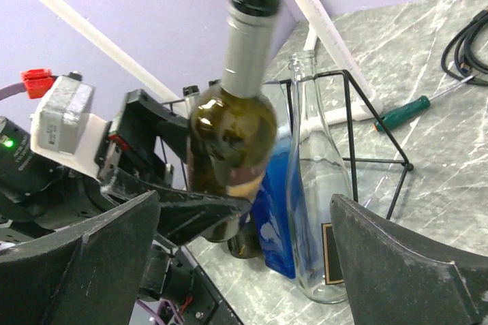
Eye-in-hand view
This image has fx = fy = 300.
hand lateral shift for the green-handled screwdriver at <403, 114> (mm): right 239
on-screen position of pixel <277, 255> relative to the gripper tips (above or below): below
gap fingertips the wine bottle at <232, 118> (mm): 75
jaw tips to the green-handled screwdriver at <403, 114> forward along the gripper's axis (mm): 277
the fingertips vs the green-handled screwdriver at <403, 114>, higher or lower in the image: lower
